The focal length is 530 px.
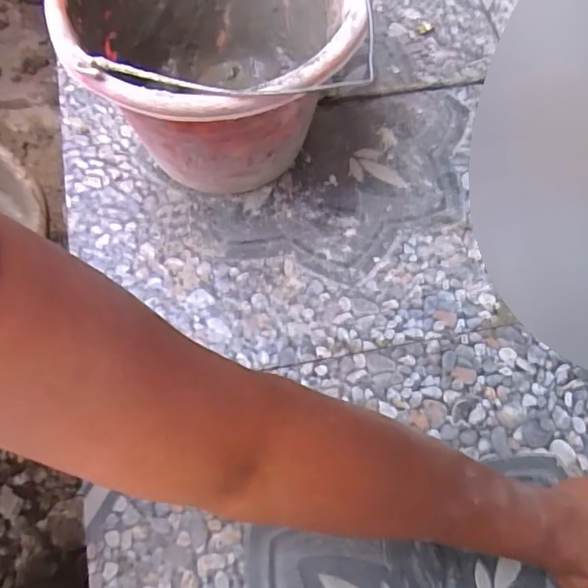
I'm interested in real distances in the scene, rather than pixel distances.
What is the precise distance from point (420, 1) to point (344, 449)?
0.591 m

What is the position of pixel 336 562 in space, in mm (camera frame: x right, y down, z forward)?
(32, 204, 381)

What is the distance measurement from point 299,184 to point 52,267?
352 mm

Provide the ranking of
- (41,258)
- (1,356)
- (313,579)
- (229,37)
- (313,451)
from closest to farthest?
1. (1,356)
2. (41,258)
3. (313,451)
4. (313,579)
5. (229,37)

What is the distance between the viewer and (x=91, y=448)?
0.691ft

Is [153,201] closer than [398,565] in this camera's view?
No

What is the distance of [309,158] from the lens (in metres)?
0.546

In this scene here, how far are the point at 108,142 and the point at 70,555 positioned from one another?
419 mm

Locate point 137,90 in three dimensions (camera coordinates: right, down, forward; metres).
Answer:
(-0.105, -0.135, 0.373)

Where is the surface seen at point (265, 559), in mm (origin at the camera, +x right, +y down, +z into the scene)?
(-21, 201, 381)

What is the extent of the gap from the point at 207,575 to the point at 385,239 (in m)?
0.330

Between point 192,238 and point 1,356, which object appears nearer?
point 1,356

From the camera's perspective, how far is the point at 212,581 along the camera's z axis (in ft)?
1.221

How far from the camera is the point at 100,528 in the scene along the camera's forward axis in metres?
0.386

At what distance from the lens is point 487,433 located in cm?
43.1

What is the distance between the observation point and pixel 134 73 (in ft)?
1.228

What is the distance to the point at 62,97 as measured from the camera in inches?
22.31

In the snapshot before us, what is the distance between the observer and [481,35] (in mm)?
628

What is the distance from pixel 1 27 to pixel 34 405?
86.6 centimetres

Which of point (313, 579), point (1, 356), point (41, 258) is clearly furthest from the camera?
point (313, 579)

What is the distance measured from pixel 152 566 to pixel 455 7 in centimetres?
66.9

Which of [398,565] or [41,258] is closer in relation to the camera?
[41,258]

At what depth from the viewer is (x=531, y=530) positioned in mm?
325
